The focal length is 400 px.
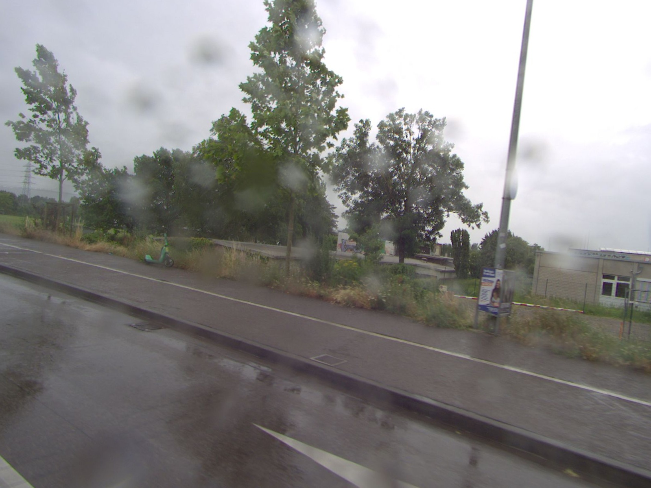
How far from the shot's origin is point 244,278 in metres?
11.3

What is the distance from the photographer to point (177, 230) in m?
53.9

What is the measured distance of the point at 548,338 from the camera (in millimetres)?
6956

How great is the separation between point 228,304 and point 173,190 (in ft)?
165

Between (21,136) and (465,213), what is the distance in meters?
29.9

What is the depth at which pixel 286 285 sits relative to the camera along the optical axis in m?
10.4

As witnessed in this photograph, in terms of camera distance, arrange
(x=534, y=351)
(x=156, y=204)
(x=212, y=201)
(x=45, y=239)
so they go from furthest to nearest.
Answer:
(x=156, y=204)
(x=212, y=201)
(x=45, y=239)
(x=534, y=351)

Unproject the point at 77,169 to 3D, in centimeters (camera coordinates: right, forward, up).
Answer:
(-1102, 1874, 319)

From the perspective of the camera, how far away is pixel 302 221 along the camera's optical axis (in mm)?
64074

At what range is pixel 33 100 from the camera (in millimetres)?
17607

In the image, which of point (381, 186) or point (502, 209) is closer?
point (502, 209)

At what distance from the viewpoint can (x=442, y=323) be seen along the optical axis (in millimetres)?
7812

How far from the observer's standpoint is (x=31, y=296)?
7.46 m

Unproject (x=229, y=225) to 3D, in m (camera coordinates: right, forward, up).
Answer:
(-11.39, 48.87, 2.16)

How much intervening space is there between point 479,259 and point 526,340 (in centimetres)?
5263

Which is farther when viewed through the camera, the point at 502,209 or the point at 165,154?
the point at 165,154

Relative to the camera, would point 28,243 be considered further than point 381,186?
No

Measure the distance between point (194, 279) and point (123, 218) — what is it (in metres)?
52.6

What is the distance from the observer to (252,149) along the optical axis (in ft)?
36.9

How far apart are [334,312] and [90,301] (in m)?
4.58

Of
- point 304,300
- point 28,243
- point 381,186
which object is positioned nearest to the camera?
point 304,300

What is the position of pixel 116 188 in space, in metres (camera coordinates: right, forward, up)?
(-27.89, 56.08, 7.20)

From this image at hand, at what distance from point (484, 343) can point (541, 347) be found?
1.04 metres
